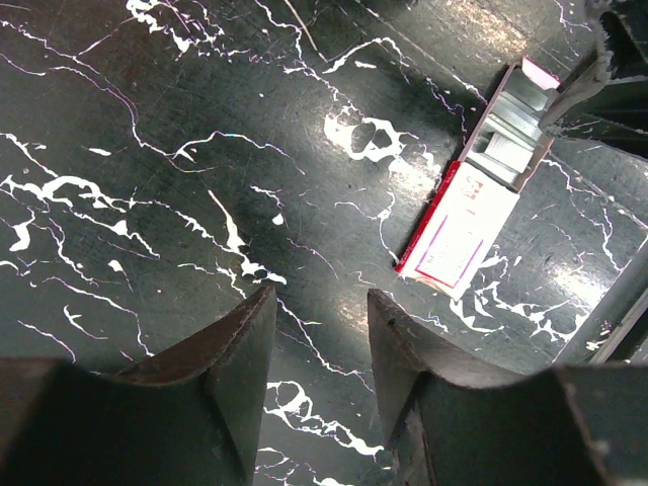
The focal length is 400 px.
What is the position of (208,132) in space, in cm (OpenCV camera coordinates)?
(-6.0, -5.8, 20.0)

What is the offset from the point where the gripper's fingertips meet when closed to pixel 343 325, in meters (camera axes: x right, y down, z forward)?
(0.013, 0.027, 0.082)

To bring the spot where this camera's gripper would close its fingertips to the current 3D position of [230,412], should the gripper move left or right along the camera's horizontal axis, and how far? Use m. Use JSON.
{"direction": "left", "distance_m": 0.018}

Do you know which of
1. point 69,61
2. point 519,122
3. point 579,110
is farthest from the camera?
point 519,122

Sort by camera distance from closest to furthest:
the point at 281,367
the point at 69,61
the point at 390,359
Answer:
the point at 390,359 < the point at 69,61 < the point at 281,367

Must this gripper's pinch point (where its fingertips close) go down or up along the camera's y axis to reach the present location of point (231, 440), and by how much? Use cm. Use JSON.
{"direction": "down", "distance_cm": 2.3}

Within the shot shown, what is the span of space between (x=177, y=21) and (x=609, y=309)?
298 mm

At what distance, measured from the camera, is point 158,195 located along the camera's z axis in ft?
0.672

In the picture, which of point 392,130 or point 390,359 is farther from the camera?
point 392,130

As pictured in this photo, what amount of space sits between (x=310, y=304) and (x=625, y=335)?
0.209 meters

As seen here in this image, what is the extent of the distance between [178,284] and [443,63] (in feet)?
0.603

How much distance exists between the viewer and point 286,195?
8.32 inches

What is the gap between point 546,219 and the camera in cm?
22.9

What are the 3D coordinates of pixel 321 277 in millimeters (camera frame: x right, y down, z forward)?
(-2, 18, 223)

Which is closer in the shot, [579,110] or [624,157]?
[579,110]

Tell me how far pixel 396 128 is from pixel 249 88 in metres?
0.078

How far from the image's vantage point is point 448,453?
2.44 inches

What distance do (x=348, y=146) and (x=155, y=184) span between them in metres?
0.103

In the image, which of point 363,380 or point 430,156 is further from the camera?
point 363,380

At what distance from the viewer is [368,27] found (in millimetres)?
197

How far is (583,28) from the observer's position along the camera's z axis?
0.679ft

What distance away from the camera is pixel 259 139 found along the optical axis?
20.4 centimetres

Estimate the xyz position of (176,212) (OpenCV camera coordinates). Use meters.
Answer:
(-0.078, -0.018, 0.208)

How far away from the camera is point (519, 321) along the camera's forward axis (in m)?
0.242

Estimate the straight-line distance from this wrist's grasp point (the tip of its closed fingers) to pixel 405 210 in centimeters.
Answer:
9.3

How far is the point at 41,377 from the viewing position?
0.110ft

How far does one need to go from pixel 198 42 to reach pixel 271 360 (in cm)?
17.5
